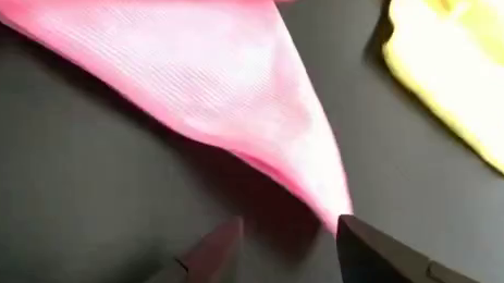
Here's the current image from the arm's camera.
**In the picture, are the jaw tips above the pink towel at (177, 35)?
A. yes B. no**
B.

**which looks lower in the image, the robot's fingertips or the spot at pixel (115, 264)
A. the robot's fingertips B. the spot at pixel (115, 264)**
B.

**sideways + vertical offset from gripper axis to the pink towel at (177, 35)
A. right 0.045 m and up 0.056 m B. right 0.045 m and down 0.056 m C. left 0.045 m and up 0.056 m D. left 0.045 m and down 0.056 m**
C.

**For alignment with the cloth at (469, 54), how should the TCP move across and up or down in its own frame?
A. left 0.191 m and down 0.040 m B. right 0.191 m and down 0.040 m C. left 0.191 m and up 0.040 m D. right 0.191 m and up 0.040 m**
D.

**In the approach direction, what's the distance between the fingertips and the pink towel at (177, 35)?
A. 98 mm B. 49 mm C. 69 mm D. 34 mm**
C.

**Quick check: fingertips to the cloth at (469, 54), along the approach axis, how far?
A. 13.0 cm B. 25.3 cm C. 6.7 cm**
B.

